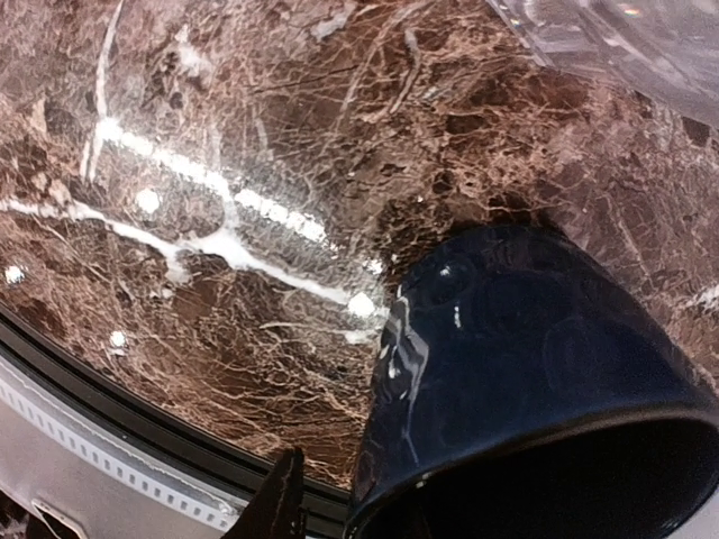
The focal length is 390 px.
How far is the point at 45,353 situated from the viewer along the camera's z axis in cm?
17.9

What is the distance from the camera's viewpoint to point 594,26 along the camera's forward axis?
0.085m

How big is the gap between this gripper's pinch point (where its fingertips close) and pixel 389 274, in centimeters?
6.4

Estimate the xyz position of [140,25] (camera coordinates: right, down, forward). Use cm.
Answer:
(-7.0, -8.3, 9.9)

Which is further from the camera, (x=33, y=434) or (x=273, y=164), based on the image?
(x=33, y=434)

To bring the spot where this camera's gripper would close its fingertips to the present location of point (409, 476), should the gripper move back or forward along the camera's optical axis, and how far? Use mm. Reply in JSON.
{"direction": "back", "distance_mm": 31}

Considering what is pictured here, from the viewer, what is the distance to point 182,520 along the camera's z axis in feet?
0.810

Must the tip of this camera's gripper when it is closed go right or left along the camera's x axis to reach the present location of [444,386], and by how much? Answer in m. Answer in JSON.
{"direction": "right", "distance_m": 0.019}

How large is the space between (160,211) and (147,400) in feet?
0.365

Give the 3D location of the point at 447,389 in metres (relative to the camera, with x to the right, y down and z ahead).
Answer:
(0.020, 0.024, 0.075)

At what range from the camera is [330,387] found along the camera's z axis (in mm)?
157

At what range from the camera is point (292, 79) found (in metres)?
0.105

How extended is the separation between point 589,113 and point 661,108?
0.030 m

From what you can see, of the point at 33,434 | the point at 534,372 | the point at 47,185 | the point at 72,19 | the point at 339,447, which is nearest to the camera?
the point at 534,372

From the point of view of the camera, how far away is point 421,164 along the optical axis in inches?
4.43

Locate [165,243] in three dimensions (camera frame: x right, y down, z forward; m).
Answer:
(-0.070, -0.010, 0.135)

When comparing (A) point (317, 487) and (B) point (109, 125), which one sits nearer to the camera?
(A) point (317, 487)

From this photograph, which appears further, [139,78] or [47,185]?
[47,185]

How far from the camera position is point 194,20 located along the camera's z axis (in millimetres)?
98

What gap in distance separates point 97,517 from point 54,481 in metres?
0.062

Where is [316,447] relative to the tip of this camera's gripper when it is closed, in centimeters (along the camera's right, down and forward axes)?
(-1.7, 3.6, 8.4)

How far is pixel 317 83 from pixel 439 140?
0.040 m

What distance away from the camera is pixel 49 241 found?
0.467 feet

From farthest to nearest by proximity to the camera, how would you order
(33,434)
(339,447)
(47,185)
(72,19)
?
(33,434)
(339,447)
(47,185)
(72,19)

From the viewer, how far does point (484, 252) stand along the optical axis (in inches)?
4.26

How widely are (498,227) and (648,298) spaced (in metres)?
0.077
